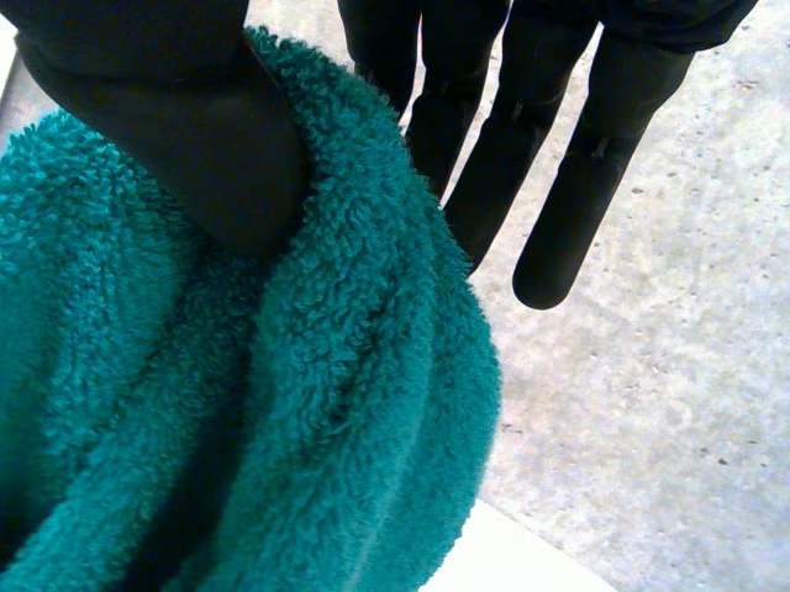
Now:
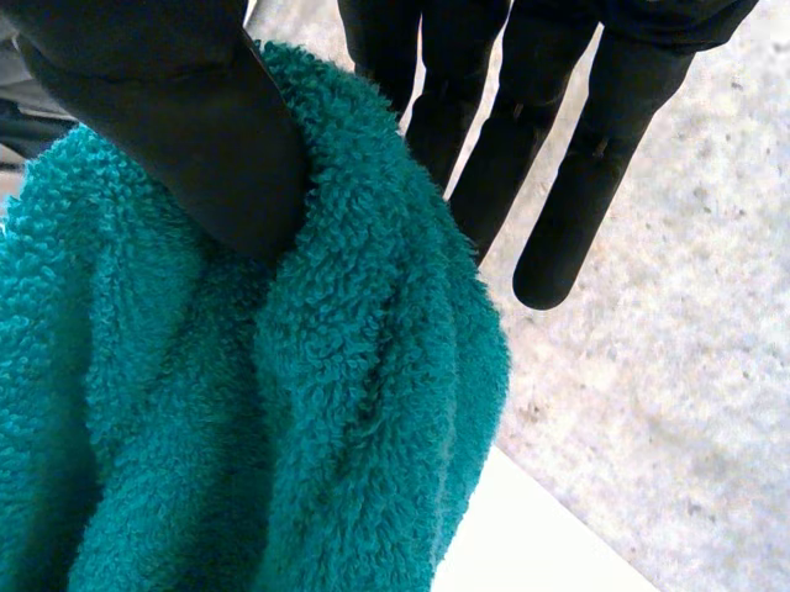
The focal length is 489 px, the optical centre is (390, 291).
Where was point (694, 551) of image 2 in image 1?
[510, 463]
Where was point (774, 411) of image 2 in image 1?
[553, 331]
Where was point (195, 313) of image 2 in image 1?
moved
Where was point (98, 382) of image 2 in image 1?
moved
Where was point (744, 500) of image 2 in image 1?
[541, 410]
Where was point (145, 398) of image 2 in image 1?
moved
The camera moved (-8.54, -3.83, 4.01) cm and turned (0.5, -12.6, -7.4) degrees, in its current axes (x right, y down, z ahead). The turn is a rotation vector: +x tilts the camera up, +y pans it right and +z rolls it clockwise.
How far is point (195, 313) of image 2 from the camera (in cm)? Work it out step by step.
Match in image 1: it moved, so can't triangulate
Depth: about 9.2 cm
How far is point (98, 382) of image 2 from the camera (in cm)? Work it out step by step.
Match in image 1: it moved, so can't triangulate
Depth: about 8.7 cm
